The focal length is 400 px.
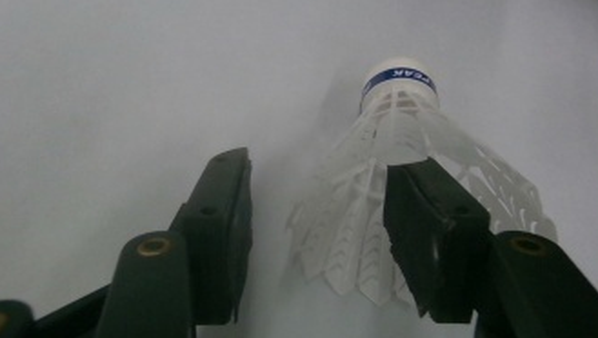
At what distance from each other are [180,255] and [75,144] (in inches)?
3.12

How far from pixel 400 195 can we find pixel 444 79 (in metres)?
0.102

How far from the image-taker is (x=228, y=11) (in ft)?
0.519

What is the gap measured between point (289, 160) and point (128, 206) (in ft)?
0.179

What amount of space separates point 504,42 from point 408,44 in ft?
0.171

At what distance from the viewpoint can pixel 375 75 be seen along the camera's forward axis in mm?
137

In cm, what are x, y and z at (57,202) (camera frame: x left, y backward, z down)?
(7.2, -11.4, 1.0)

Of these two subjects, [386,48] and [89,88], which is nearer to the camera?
[89,88]

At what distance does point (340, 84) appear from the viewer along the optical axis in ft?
0.514

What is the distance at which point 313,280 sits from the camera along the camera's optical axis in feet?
0.402

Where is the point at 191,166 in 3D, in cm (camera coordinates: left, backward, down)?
(3.5, -12.8, -0.1)

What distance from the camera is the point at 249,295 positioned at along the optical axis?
0.382ft

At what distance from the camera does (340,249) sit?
128mm

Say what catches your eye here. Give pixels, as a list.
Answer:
- white shuttlecock (389, 133)

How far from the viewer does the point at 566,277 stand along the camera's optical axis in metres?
0.063

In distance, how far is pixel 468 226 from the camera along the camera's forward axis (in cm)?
7.1

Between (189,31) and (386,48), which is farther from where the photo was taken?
(386,48)

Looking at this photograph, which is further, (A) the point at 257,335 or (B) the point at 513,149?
(B) the point at 513,149
